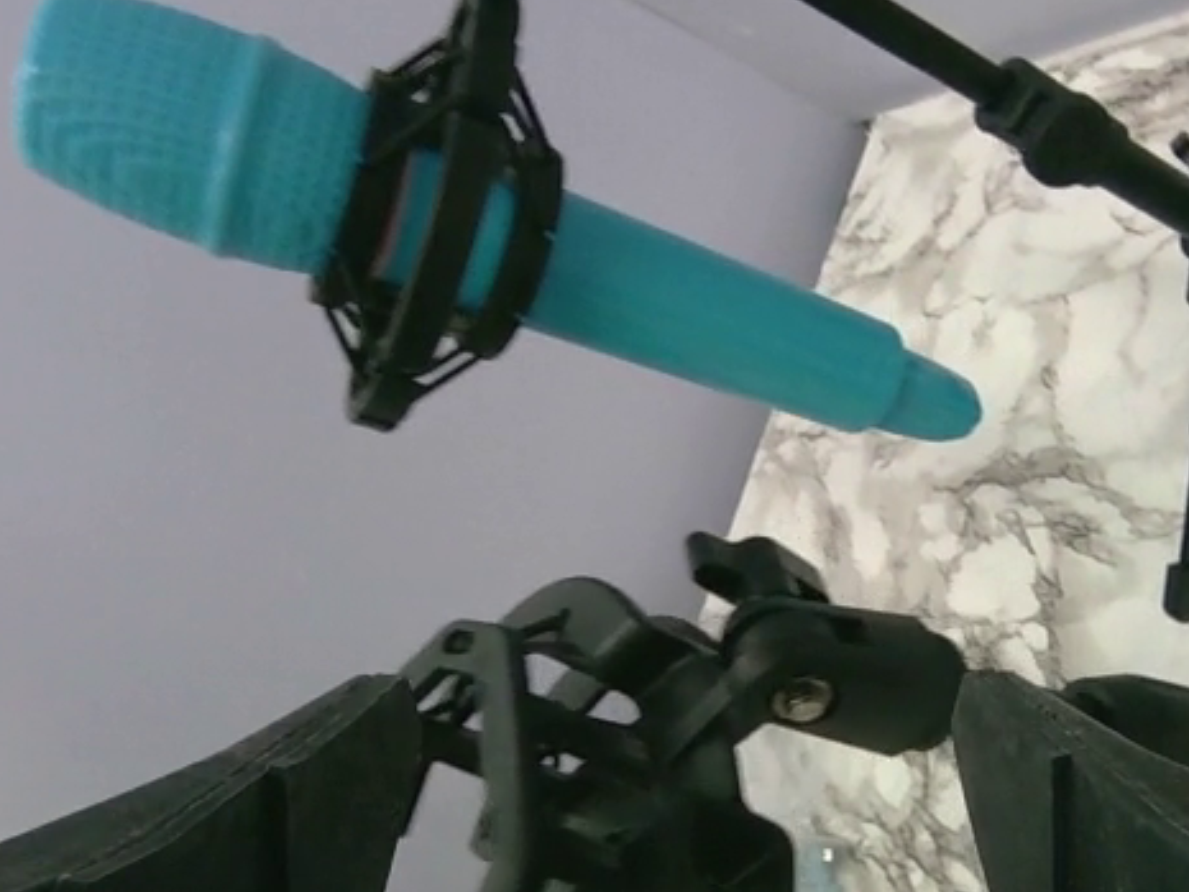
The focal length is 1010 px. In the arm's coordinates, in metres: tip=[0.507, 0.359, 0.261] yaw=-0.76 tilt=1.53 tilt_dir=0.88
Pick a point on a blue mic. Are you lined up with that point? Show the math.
Blue mic: at (175, 121)
Where the gripper would land if lowered straight down: (763, 717)
Offset right in the image ≈ -0.025 m
Offset up in the image ≈ 0.106 m
Image right, in the arm's axes = (cos(yaw), sin(yaw)) = (cos(-0.76), sin(-0.76)) = (0.725, -0.689)
Image up, in the arm's axes = (-sin(yaw), cos(yaw)) = (0.689, 0.725)
Move = offset right × image right + offset up × image up = -0.025 × (0.725, -0.689) + 0.106 × (0.689, 0.725) = (0.055, 0.094) m
Goal = tip + move = (0.507, 0.359) + (0.055, 0.094) = (0.562, 0.453) m
Distance to move = √(0.055² + 0.094²) = 0.109 m
Lined up (within 0.02 m)? 0.109 ≥ 0.02, so no
